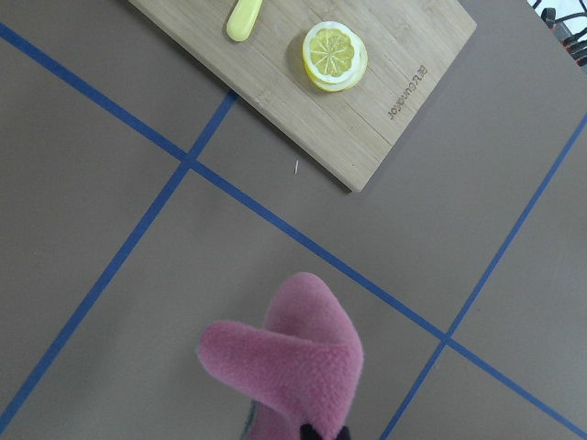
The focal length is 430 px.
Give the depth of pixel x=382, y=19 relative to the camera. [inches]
17.6 in
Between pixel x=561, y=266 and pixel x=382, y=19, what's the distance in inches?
16.8 in
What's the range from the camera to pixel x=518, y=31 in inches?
20.6 in
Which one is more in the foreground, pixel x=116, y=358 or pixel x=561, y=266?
pixel x=116, y=358
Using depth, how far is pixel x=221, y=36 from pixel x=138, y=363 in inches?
12.9 in
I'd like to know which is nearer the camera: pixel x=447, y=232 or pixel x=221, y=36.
pixel x=221, y=36
